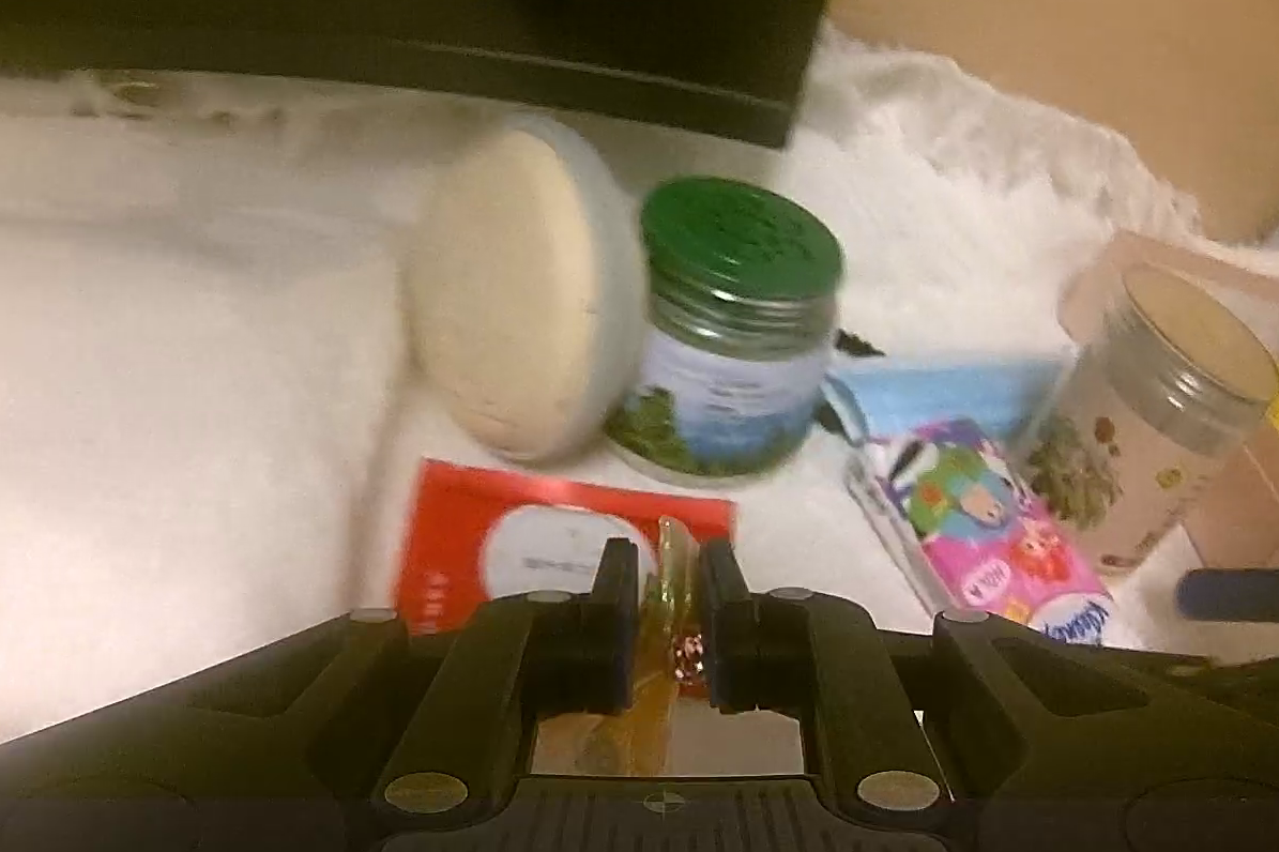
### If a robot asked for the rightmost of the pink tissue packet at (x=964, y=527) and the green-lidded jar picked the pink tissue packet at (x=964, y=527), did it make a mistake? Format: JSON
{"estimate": "no"}

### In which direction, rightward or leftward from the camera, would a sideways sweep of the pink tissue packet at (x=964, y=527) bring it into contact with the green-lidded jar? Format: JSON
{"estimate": "leftward"}

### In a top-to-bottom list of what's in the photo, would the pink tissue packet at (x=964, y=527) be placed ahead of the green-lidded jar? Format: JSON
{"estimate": "no"}

